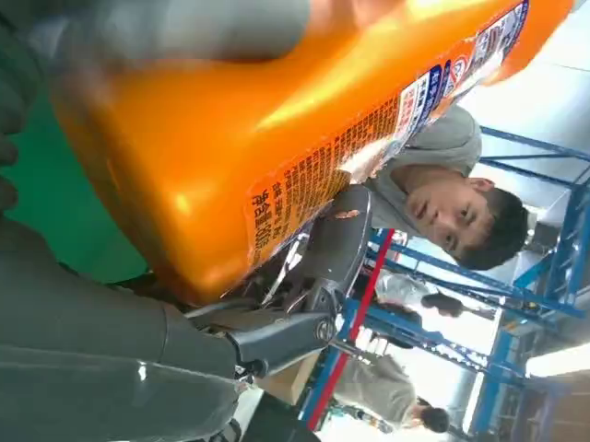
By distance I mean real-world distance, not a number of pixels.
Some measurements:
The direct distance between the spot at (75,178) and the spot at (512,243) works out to 69.8 centimeters.
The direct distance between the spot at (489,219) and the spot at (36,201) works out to 68.8 centimeters.
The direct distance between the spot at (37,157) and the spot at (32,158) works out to 0.3 centimeters.
